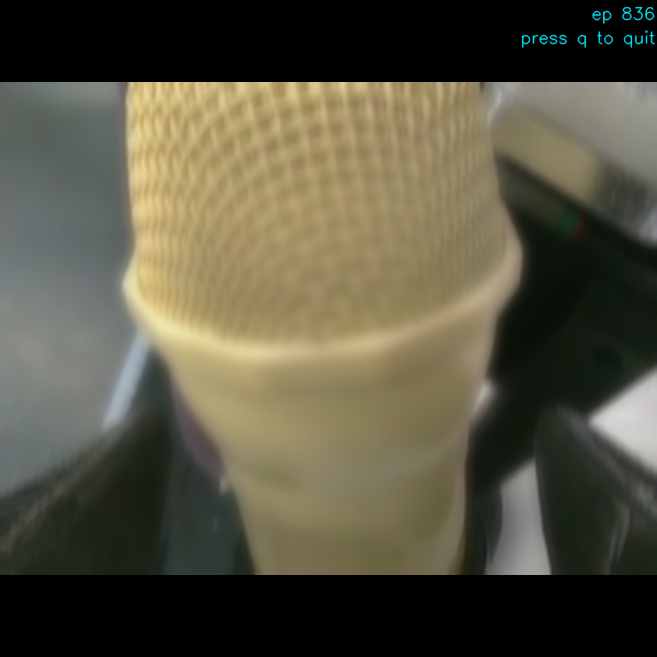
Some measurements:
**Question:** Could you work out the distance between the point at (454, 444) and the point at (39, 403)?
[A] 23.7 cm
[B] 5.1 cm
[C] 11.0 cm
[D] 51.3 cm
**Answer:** [D] 51.3 cm

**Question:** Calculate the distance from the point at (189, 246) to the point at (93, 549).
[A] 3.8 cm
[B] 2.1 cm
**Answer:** [A] 3.8 cm

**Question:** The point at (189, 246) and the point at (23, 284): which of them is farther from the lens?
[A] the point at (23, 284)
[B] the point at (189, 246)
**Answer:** [A] the point at (23, 284)

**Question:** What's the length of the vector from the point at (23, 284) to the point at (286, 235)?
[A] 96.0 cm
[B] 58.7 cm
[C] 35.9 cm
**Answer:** [B] 58.7 cm

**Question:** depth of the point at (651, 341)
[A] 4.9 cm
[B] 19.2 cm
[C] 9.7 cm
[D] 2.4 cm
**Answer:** [B] 19.2 cm

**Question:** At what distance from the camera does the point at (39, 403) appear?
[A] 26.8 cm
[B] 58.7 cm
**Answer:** [B] 58.7 cm

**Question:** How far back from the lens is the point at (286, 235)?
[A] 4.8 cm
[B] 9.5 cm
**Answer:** [B] 9.5 cm

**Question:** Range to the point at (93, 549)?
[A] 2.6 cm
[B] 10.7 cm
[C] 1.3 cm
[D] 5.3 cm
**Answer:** [B] 10.7 cm

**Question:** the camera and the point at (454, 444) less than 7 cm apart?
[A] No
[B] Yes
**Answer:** [A] No

